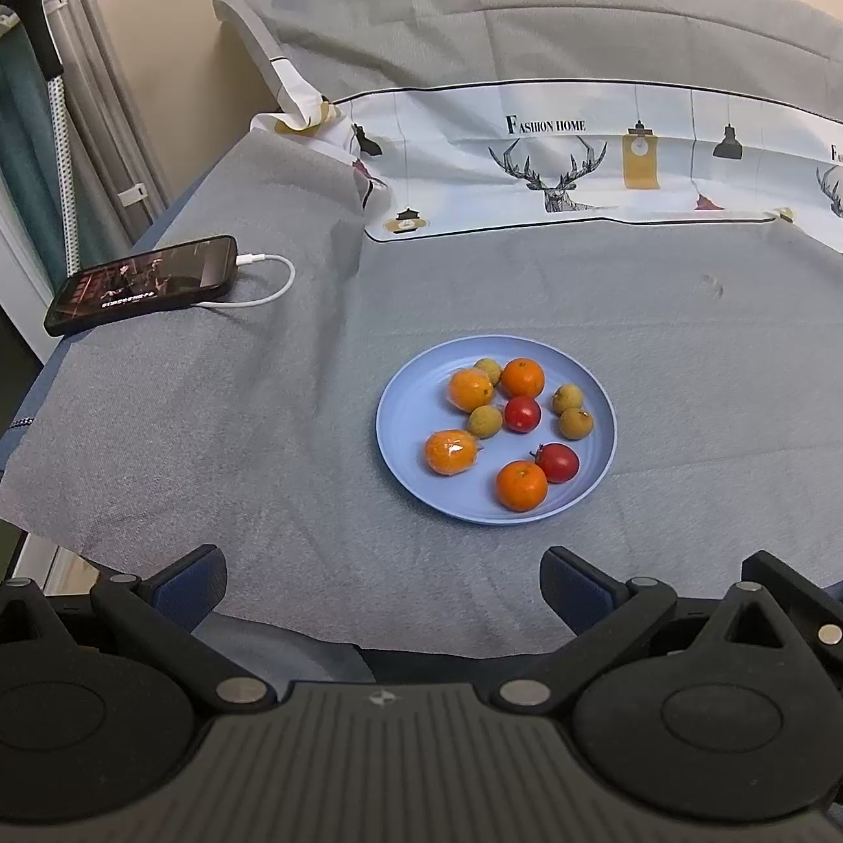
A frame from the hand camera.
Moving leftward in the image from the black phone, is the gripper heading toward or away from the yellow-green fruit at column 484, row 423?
away from
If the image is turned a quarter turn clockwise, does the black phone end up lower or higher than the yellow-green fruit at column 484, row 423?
higher
